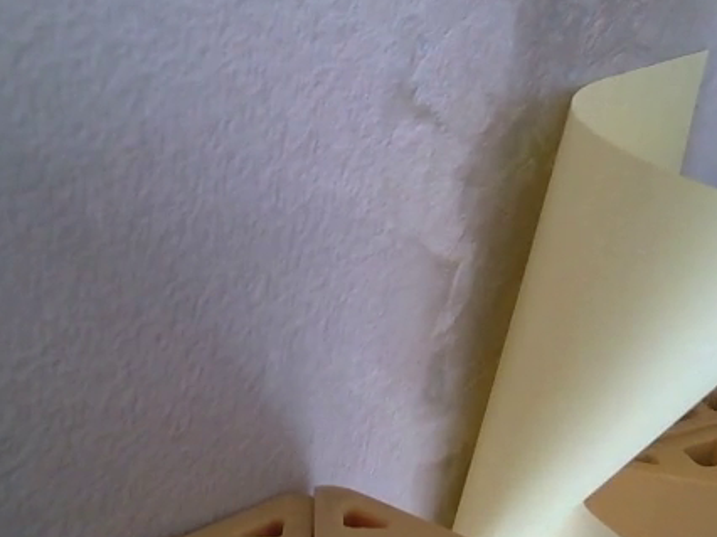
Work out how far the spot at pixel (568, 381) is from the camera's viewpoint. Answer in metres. 0.111
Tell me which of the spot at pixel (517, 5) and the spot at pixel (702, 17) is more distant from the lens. spot at pixel (702, 17)
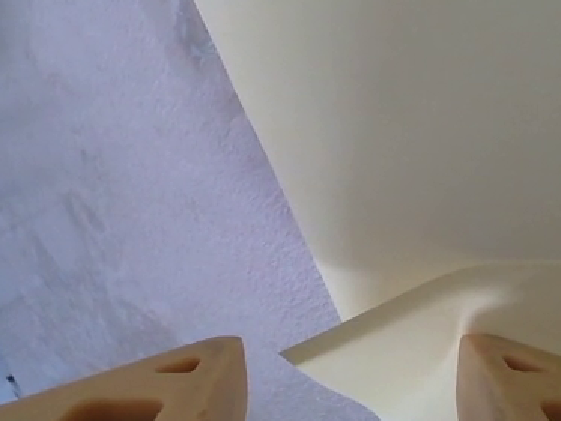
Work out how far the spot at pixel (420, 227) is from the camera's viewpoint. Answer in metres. 0.088
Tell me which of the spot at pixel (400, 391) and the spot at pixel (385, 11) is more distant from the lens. spot at pixel (400, 391)
